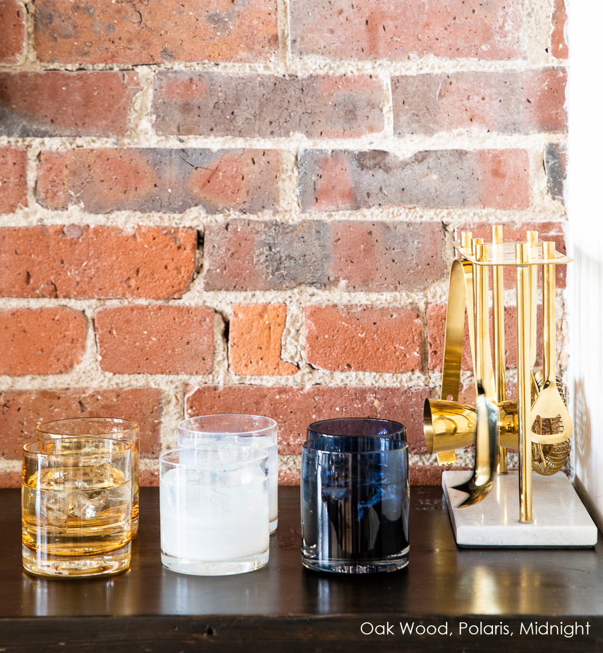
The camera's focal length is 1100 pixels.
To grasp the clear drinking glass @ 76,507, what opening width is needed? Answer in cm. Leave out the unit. 8.1
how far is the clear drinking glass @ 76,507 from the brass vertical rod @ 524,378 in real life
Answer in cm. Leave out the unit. 35.2
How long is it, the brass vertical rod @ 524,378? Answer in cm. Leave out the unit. 21.4
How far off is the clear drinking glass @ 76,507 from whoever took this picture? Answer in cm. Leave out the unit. 81.7
